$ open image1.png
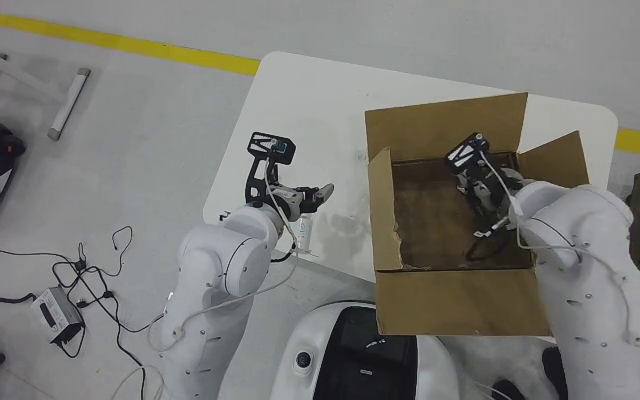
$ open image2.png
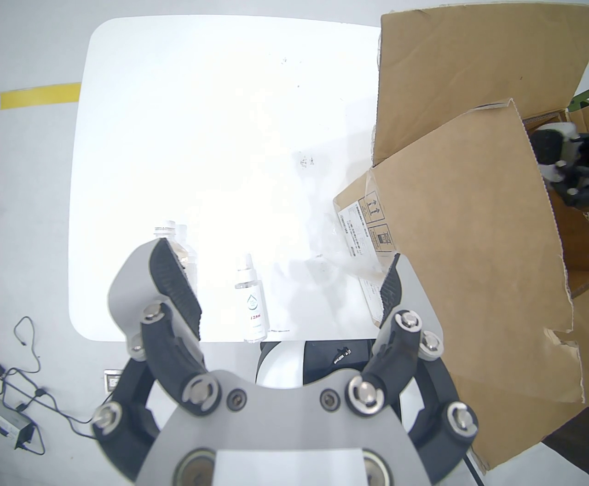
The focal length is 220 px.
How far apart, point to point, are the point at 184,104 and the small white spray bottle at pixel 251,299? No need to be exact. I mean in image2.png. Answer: 36 cm.
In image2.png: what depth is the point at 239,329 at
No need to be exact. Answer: 38 cm.
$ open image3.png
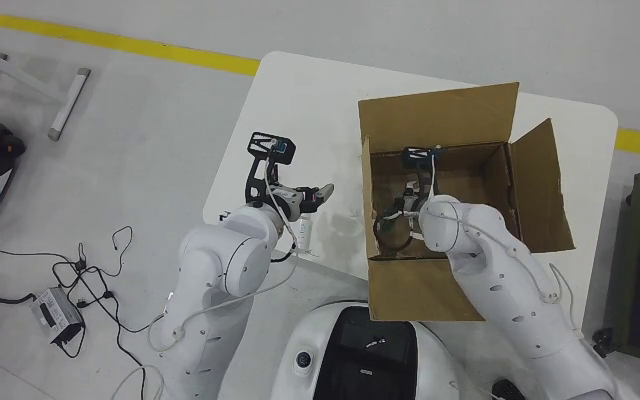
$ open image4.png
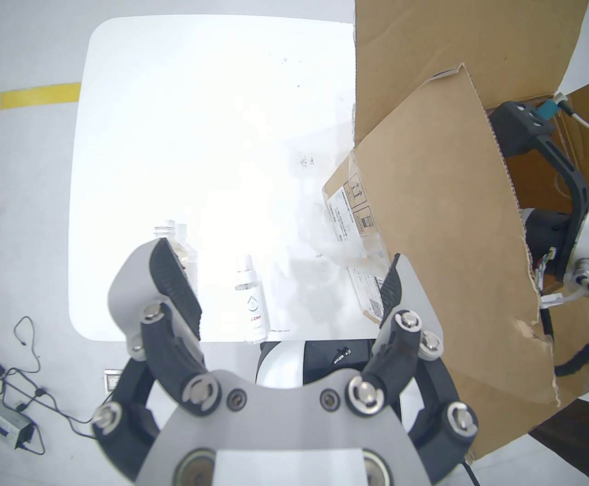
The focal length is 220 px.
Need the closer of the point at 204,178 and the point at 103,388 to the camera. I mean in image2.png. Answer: The point at 204,178.
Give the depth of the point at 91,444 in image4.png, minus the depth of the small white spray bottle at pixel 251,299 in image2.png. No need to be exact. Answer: 53 cm.
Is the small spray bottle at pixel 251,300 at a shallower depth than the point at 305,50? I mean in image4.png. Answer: Yes.
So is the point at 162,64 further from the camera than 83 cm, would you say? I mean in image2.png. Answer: No.
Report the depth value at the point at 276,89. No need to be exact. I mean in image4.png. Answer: 39 cm.
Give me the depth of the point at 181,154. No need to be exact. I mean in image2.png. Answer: 37 cm.
